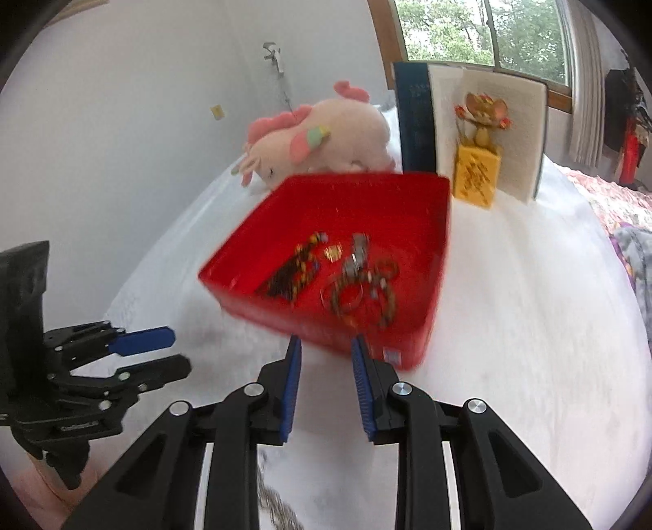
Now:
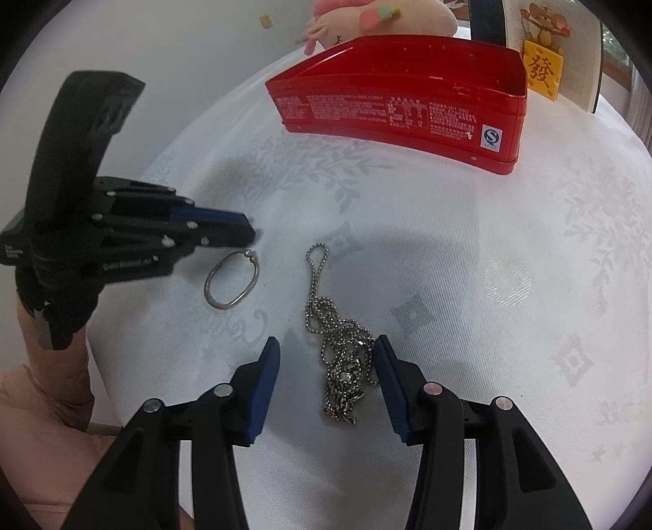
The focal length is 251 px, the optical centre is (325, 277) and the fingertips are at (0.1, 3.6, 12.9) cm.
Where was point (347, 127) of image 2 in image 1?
[280, 313]
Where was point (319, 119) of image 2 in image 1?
[253, 299]
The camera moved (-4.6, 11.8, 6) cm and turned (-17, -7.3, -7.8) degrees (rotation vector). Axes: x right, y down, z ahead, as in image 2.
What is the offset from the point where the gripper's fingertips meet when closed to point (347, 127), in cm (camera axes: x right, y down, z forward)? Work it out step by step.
Match in image 1: (280, 313)
Lens distortion: too large to triangulate
Estimated depth ≈ 20.3 cm
Right of the camera ≈ 2.1 cm
Down from the camera ≈ -14.0 cm
From the fingertips = (right, down, depth) - fingertips = (2.1, -14.0, 20.3) - (0.1, 3.6, 12.9) = (2.0, -17.6, 7.4) cm
Would the fingertips close on that exact spot? no
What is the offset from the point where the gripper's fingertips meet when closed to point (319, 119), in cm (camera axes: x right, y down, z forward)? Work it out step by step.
Match in image 1: (253, 299)
Lens distortion: too large to triangulate
Estimated depth ≈ 21.2 cm
Right of the camera ≈ -0.6 cm
Down from the camera ≈ -15.7 cm
From the fingertips = (right, down, depth) - fingertips = (-0.6, -15.7, 21.2) - (0.1, 3.6, 12.9) = (-0.7, -19.3, 8.3) cm
Would the fingertips close on that exact spot? no
